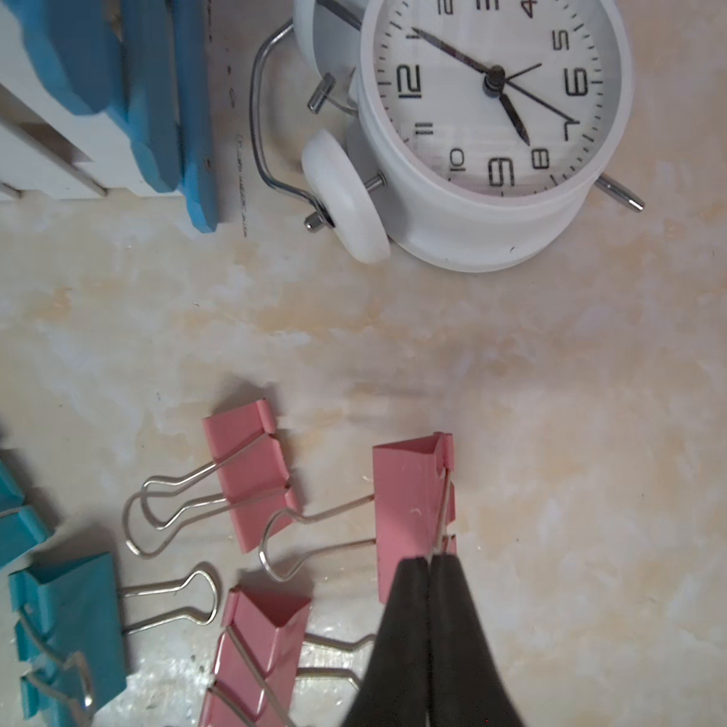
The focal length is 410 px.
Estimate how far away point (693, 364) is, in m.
0.214
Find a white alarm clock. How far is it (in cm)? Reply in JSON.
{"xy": [487, 99], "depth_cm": 15.3}
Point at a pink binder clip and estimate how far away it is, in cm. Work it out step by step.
Pixel: (248, 463)
Edge pixels: (123, 514), (286, 466)
Apparent size = √((286 - 123)² + (514 - 466)²) = 170 px
Real size ≈ 6.8 cm
Depth = focal length × real size / apparent size = 410 × 6.8 / 170 = 16.4 cm
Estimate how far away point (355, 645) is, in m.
0.180
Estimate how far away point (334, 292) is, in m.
0.184
